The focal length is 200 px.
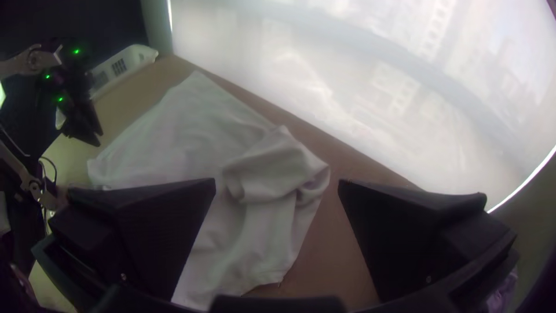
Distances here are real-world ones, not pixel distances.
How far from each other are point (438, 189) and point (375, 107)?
16.39 inches

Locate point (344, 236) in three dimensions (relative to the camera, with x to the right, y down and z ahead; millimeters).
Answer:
(123, 194, 321)

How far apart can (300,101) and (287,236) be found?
567 millimetres

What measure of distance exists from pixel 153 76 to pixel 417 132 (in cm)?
93.1

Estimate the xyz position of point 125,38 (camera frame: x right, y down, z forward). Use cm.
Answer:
(-125.7, -77.4, 113.1)

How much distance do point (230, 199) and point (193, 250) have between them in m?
0.122

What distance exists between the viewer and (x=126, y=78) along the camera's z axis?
0.588 m

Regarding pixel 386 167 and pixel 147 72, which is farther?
pixel 147 72

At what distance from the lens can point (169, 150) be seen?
1.351 ft

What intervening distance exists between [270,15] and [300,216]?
2.098 feet

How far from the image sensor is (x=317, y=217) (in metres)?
0.345

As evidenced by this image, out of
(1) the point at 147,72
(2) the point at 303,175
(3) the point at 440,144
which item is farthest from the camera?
(1) the point at 147,72

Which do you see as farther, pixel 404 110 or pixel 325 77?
pixel 325 77

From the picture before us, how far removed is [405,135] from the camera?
568mm

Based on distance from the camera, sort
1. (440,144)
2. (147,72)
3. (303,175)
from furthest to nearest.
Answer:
(147,72) → (440,144) → (303,175)

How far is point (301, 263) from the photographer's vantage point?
28.6 centimetres

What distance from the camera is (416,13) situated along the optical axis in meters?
0.347

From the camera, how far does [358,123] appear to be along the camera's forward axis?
26.41 inches

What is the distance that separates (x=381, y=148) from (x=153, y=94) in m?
0.804

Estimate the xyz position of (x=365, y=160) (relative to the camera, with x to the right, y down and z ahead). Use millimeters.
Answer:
(207, 66, 440)

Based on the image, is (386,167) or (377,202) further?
(386,167)

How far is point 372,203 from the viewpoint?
0.073 metres

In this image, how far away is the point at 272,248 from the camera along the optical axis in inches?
11.45
